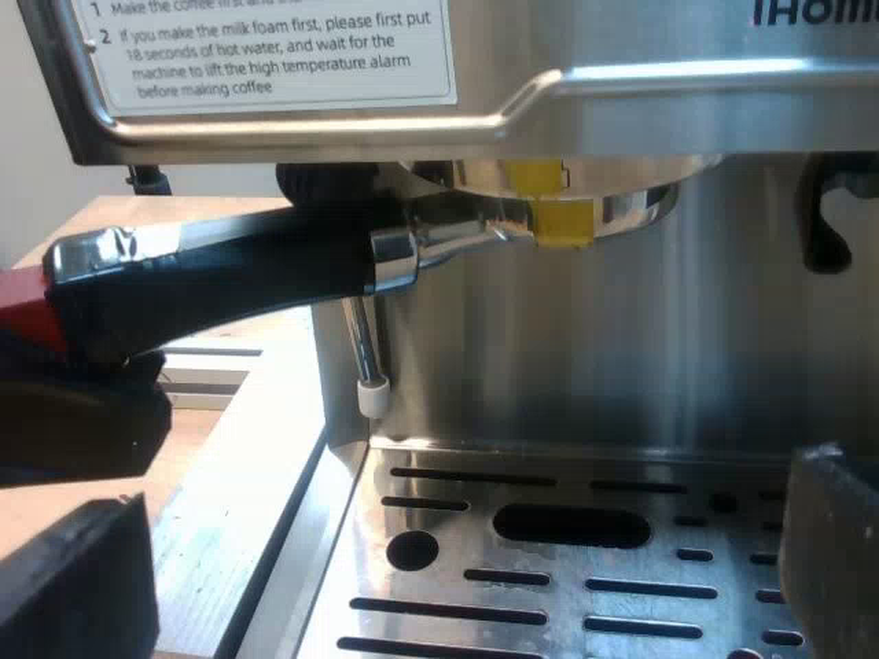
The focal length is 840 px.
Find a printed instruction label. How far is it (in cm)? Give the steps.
Position in the image: (169, 55)
Edge pixels: (92, 58), (452, 58)
Apparent size = 452 - 92 = 360 px
True size ≈ 6.9 cm
Depth = focal length · true size / apparent size = 840 · 6.9 / 360 = 16.1 cm
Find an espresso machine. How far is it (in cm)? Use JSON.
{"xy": [578, 236], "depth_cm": 22.0}
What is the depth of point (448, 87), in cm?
15.2
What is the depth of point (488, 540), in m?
0.304
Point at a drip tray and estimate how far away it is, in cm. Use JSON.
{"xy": [471, 555], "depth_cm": 29.9}
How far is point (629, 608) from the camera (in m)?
0.275
